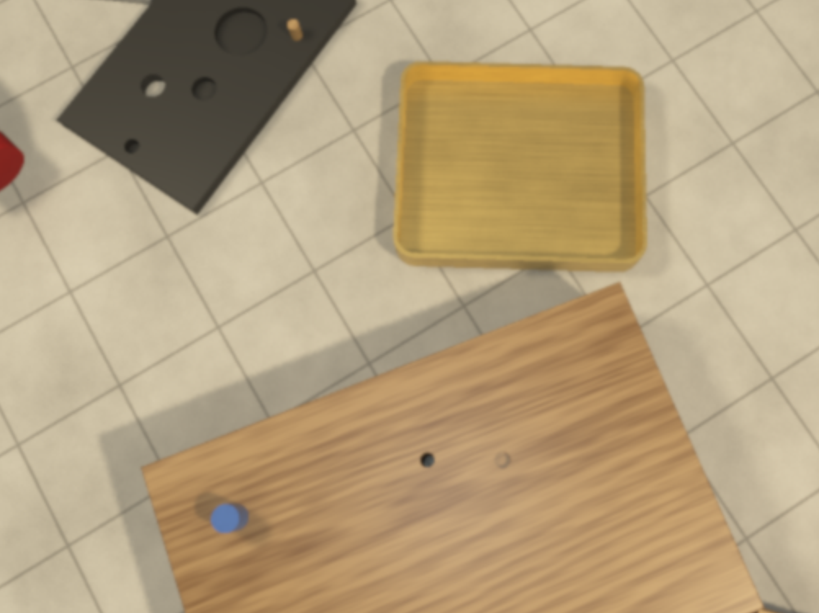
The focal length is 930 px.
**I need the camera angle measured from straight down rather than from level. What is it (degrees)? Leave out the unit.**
11

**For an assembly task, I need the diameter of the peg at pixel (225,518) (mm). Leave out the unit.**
10

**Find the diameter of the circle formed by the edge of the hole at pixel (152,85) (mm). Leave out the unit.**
12

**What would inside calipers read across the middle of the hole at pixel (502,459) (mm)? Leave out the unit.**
6

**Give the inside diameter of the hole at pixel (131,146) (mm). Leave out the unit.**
7

